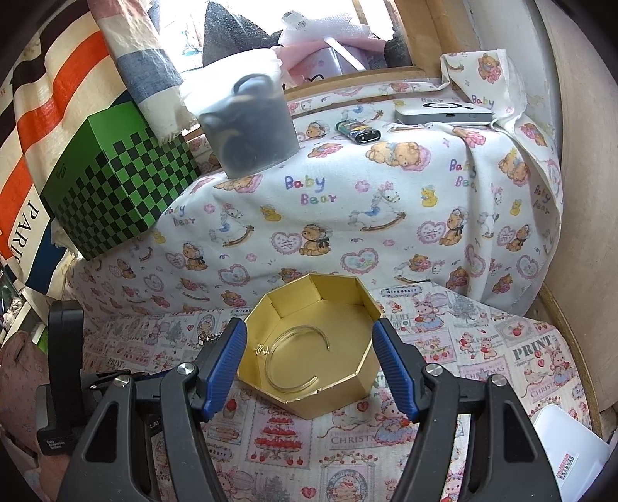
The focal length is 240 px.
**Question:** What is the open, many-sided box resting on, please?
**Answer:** A patterned cloth

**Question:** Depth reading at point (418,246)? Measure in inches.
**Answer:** 8.0 in.

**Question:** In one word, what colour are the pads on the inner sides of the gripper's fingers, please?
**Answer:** Blue

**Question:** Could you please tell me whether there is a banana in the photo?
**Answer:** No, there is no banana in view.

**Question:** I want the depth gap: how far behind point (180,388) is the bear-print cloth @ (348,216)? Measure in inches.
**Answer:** 4.9 in.

